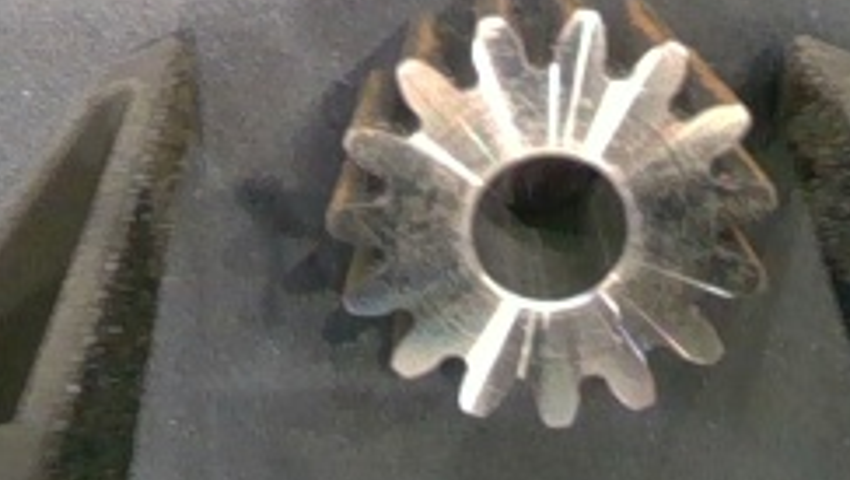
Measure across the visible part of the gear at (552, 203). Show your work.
Real size: about 3.8 cm
Endpoints: (345, 174), (740, 231)
Size in the image = sqrt((740 - 345)^2 + (231 - 174)^2) = 399 px
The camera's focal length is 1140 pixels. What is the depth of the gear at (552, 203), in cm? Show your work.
Distance from the camera = focal length * real size / size in the image = 1140 * 3.8 / 399 = 10.9 cm
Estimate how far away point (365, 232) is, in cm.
10.9
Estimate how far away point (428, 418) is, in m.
0.142
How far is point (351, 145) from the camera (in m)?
0.108
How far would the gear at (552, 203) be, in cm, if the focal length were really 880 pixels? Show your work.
Distance from the camera = focal length * real size / size in the image = 880 * 3.8 / 399 = 8.4 cm
